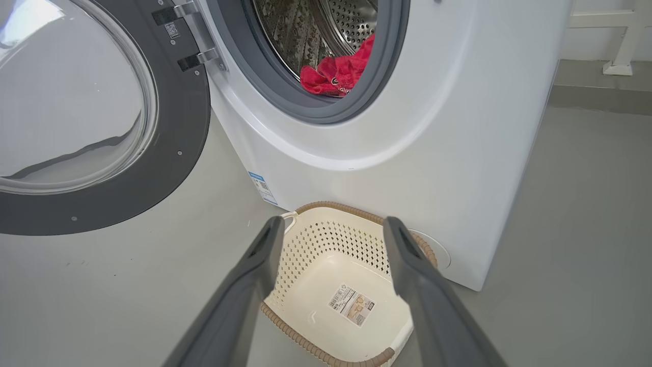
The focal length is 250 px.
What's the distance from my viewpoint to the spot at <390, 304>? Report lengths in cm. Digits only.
48.7

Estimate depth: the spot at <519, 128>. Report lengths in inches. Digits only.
9.3

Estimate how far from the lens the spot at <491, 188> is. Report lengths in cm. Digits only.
29.6

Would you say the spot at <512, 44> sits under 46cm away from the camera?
yes

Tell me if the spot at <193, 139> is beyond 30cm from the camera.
yes

